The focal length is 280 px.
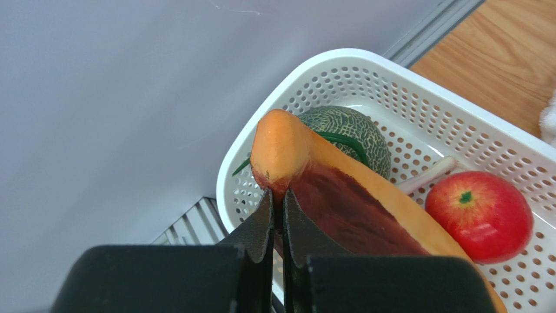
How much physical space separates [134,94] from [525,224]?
34.1 centimetres

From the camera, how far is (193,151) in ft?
1.139

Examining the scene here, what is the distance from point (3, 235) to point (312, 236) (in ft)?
1.191

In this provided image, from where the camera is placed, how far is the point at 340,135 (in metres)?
0.234

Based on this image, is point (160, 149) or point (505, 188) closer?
point (505, 188)

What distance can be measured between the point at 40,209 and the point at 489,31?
1.746 feet

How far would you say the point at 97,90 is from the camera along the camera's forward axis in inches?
9.14

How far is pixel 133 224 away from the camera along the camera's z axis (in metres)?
0.398

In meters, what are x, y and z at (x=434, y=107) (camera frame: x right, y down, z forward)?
(0.145, -0.049, 0.266)

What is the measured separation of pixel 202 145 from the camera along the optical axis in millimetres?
348

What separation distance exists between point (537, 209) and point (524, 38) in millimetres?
188

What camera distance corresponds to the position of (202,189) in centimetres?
42.3

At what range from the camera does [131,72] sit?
236mm

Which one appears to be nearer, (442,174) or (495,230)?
(495,230)

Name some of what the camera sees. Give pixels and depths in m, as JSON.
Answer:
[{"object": "white perforated basket", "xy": [415, 78], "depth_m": 0.258}, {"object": "red round fruits", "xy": [479, 215], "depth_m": 0.220}, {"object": "green netted ball", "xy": [345, 127], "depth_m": 0.243}]

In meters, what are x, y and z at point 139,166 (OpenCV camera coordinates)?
(-0.161, 0.008, 0.318)

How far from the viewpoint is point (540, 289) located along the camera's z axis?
254 mm

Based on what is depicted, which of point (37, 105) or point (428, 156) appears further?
point (428, 156)
